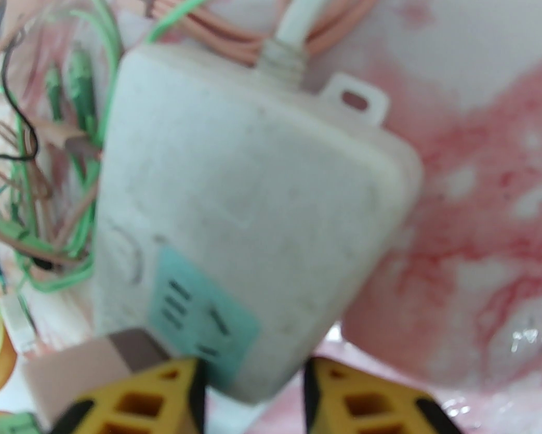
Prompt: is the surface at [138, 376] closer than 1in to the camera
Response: No.

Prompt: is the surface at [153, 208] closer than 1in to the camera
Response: No.

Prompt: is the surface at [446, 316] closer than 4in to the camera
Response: Yes.

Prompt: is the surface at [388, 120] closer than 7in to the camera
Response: Yes.

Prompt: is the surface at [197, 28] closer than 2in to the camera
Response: No.

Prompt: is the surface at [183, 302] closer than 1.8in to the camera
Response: No.

